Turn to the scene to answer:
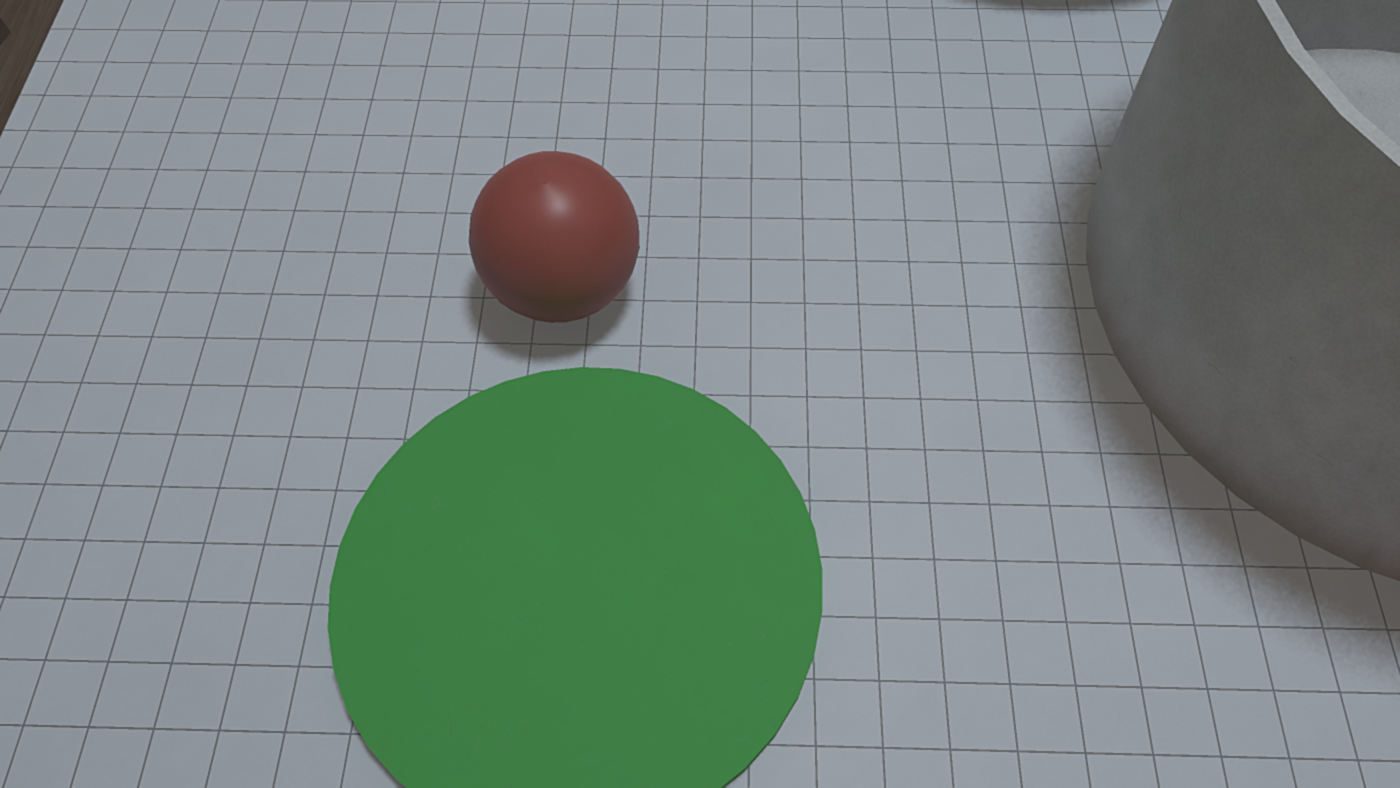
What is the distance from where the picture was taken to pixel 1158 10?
0.319 m

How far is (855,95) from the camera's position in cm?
30.3

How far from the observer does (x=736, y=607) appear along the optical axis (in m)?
0.225

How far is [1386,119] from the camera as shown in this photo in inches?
11.46

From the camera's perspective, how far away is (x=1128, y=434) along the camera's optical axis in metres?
0.249

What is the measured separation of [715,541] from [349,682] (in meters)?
0.080

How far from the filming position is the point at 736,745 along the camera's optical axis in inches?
8.32

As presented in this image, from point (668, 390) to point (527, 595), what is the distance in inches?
2.26

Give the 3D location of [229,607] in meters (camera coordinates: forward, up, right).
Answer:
(0.230, -0.046, -0.100)

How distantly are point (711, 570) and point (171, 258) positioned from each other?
16.3cm

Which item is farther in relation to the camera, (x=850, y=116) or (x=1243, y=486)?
(x=850, y=116)

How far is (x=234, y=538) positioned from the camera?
0.782 feet

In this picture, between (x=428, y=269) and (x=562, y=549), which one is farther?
(x=428, y=269)

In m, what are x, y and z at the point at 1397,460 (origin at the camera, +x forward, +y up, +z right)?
(0.201, -0.012, 0.130)

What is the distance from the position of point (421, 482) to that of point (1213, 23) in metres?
0.184

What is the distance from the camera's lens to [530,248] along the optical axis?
0.235m

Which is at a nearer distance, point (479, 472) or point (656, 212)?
point (479, 472)
